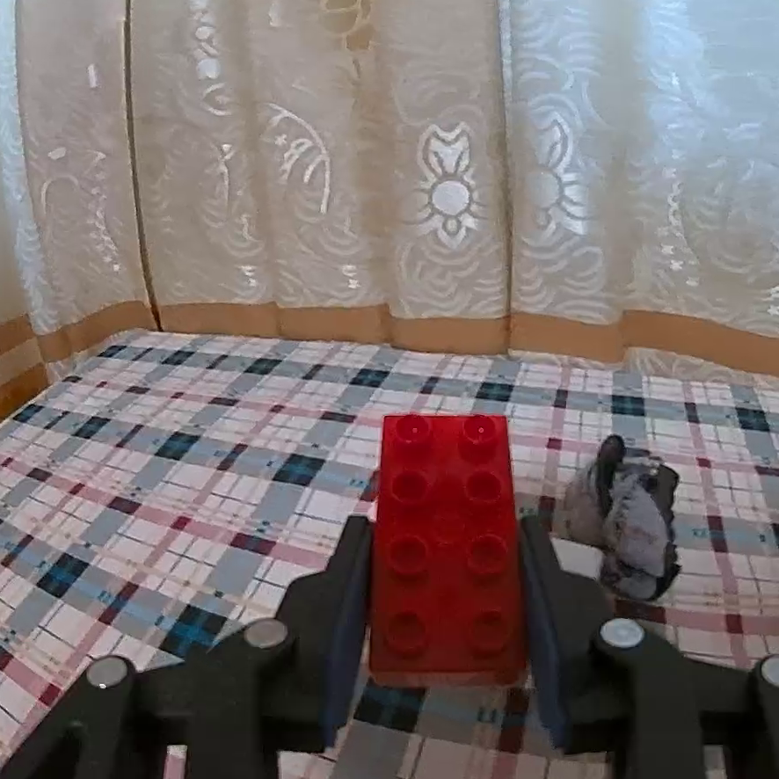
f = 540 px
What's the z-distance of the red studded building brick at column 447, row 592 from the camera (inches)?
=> approximately 3.9 in
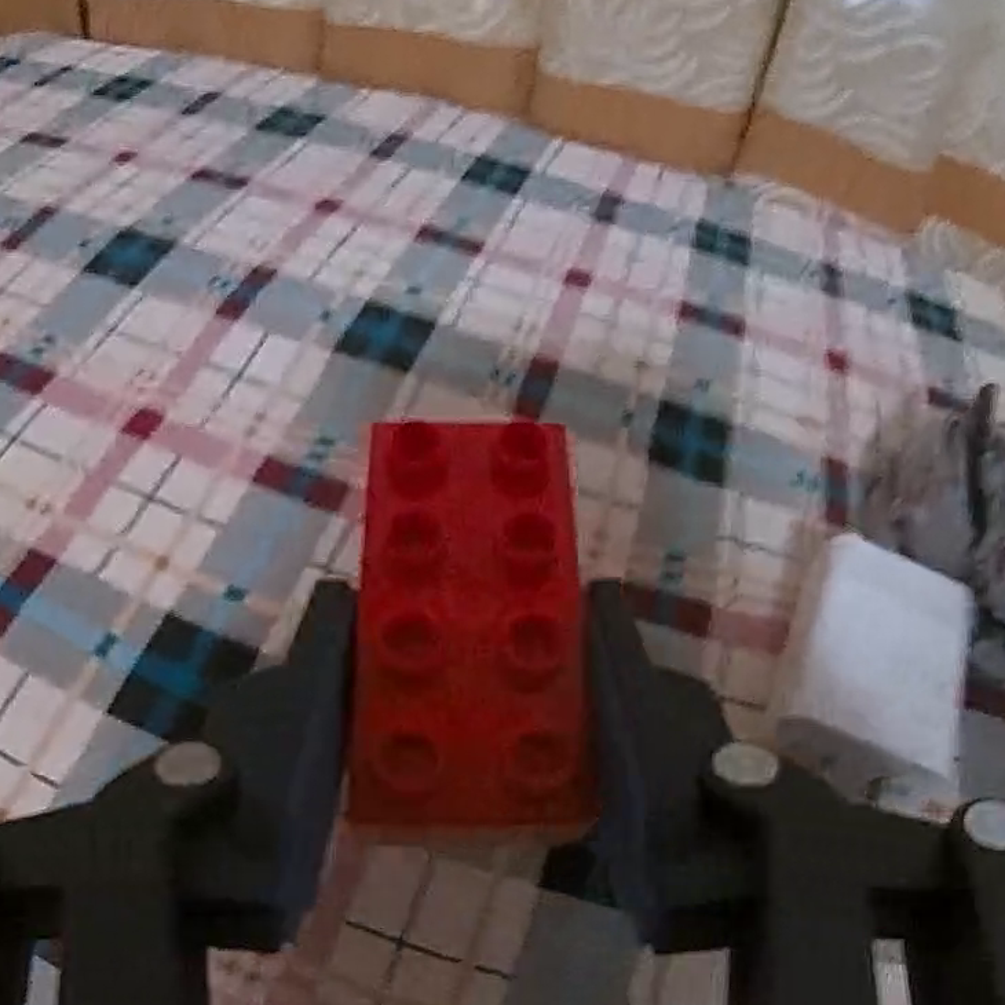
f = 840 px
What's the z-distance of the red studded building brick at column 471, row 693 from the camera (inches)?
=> approximately 4.0 in
